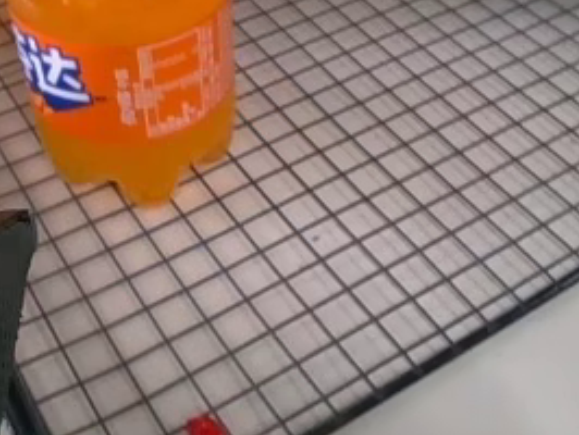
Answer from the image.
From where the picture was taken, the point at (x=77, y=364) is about 9.2 inches away.
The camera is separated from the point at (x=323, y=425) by 8.7 inches.
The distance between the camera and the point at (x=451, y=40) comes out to 12.5 inches.
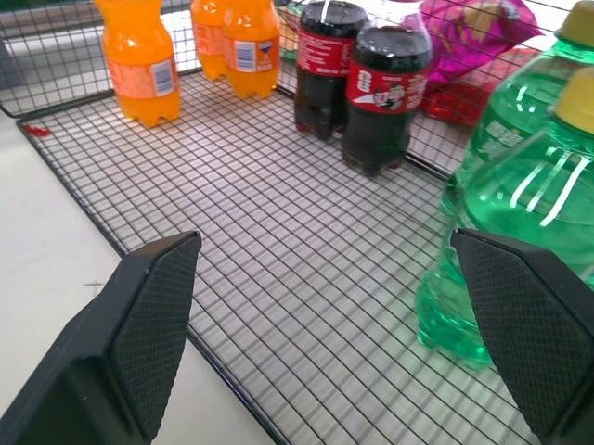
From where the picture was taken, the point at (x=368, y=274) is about 10.0 inches away.
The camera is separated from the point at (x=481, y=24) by 14.9 inches.
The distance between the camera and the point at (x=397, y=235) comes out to 11.1 inches.
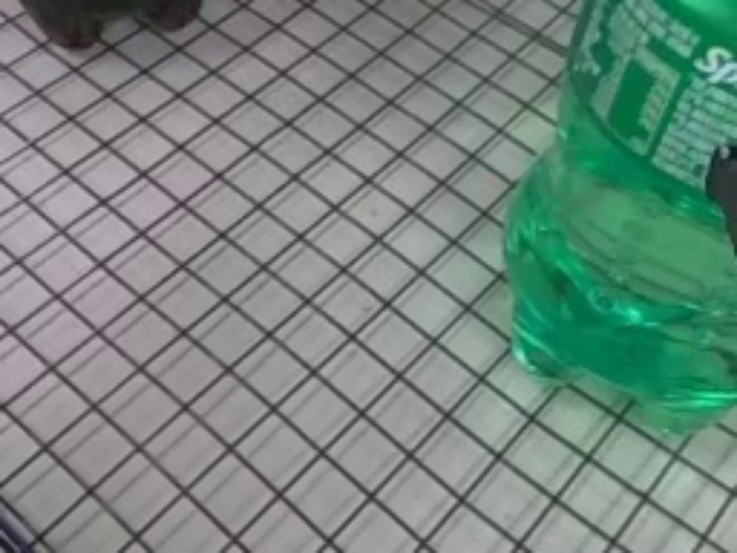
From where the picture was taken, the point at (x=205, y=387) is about 9.1 inches away.
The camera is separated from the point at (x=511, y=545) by 8.8 inches.
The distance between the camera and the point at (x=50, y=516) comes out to 8.2 inches.
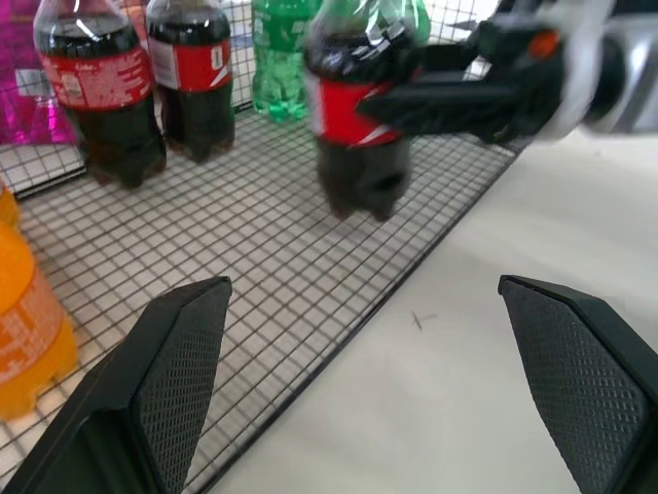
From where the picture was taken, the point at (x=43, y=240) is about 10.7 inches away.
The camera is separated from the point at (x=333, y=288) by 10.2 inches.
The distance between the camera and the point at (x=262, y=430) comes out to 7.6 inches.
